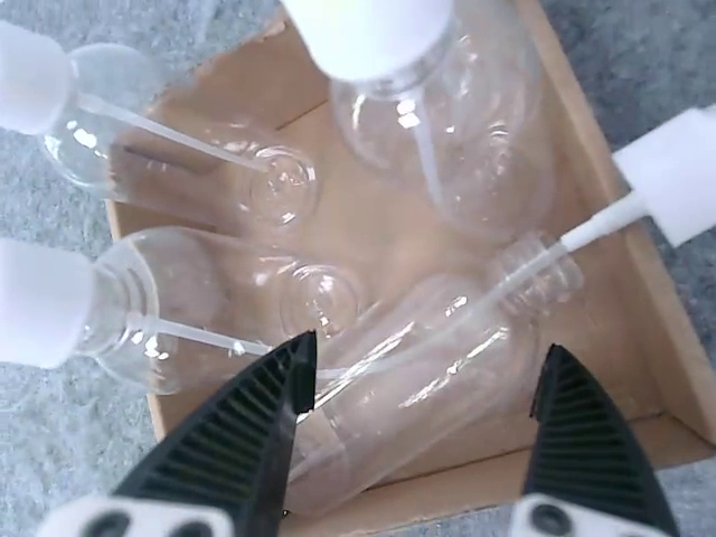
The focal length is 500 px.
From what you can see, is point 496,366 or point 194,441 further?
point 496,366

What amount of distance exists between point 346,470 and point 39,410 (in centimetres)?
19.4

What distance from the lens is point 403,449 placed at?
18.5 cm

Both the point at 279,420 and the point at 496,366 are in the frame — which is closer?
the point at 279,420

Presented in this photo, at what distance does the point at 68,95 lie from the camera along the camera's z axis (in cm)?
12.8

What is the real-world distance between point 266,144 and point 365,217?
0.06 meters

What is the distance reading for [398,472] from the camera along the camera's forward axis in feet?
0.61

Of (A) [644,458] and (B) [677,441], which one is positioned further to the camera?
(B) [677,441]

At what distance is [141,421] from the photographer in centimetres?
24.4

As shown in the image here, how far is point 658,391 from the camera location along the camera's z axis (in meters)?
0.15

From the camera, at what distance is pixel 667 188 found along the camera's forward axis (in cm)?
10.4

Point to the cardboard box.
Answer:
[648, 327]

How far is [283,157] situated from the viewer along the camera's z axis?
0.719 ft

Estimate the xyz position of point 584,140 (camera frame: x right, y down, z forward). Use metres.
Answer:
(0.053, -0.031, 0.124)

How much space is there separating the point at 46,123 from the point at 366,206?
0.11 m

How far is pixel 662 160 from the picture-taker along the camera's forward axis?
104 mm

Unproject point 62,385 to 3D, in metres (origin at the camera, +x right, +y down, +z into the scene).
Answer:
(-0.164, 0.063, 0.273)

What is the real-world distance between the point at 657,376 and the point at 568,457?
7.5cm
